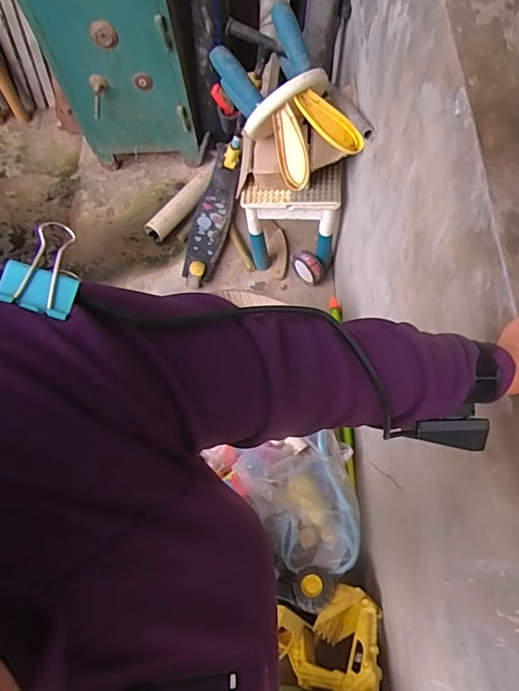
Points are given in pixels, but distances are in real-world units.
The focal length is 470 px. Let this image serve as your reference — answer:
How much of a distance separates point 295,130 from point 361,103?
17.5 cm

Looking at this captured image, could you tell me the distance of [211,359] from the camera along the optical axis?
273 millimetres

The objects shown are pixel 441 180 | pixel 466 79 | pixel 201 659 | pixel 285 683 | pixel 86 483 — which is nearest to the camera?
pixel 86 483

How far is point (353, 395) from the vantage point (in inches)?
12.67

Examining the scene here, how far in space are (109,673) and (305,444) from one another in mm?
923

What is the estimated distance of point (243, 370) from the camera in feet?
0.940

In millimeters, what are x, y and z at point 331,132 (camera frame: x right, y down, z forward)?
(176, -519, 1143)

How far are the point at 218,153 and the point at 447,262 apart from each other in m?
1.306

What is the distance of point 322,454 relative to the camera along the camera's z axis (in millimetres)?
1082

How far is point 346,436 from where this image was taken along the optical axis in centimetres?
118.6

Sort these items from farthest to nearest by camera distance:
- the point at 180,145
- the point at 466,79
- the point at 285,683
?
1. the point at 180,145
2. the point at 285,683
3. the point at 466,79

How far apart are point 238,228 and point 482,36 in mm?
1156

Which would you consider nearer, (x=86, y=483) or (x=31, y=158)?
(x=86, y=483)

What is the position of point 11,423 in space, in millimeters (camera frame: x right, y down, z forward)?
(-100, 32, 189)

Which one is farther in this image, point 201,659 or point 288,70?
point 288,70

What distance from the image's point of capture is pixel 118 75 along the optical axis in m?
1.445

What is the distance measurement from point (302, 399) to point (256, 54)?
1.223m

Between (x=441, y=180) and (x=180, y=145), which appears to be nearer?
(x=441, y=180)

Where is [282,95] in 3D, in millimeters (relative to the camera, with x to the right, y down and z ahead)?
(52, -579, 1087)

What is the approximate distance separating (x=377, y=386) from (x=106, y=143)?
5.641 ft

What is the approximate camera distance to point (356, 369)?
1.048 ft

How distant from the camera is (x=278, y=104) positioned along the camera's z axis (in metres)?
1.107

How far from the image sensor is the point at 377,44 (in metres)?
1.034
